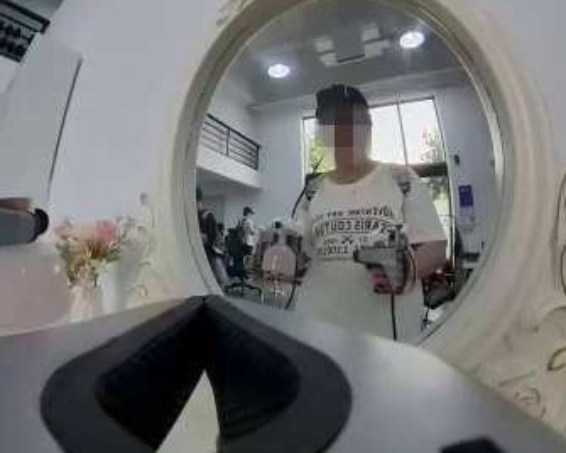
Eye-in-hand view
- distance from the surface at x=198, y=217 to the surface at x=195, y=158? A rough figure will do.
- It's about 11 cm.
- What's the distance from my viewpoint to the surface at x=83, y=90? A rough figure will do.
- Maybe 71 cm.
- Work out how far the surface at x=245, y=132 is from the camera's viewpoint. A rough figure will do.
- 40 cm from the camera.
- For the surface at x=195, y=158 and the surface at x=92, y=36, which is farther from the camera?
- I'd go with the surface at x=92, y=36.
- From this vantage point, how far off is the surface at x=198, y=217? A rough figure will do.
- Approximately 42 cm.
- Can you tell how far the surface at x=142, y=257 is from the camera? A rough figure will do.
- 43 cm, roughly.
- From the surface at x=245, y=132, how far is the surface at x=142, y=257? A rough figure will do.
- 30 cm
